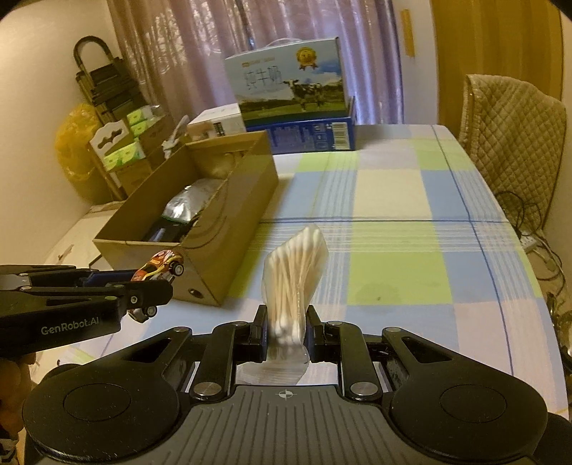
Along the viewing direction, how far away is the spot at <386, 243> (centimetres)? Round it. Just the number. 41
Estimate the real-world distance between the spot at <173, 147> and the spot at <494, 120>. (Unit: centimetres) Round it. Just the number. 137
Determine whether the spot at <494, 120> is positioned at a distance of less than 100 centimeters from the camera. Yep.
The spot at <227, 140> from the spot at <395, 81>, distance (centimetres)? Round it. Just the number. 124
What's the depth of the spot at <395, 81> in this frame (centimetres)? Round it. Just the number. 122
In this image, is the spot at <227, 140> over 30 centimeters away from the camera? Yep.
